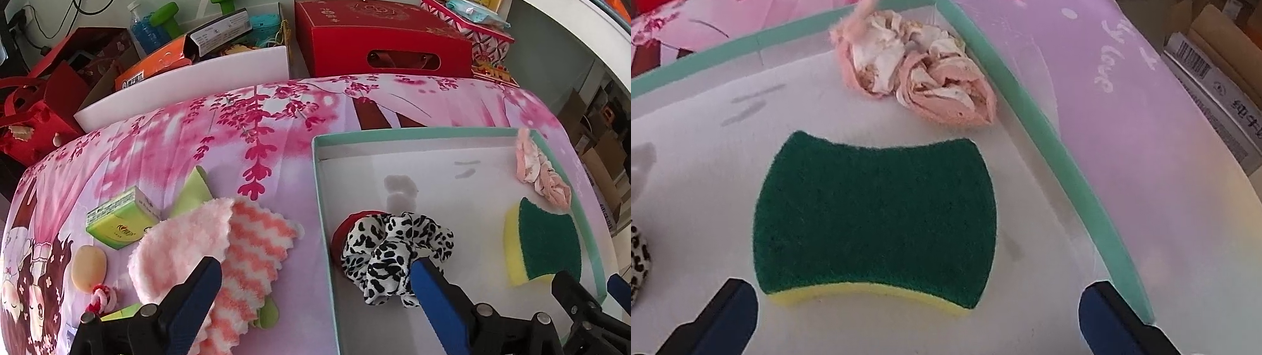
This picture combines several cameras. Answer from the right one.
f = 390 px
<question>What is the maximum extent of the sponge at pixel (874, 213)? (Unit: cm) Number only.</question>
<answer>9.9</answer>
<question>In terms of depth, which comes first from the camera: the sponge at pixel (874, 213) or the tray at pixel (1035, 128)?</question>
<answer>sponge</answer>
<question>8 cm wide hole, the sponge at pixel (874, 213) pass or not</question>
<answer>Yes</answer>
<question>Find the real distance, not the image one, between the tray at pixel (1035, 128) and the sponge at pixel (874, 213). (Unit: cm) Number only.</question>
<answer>9.3</answer>
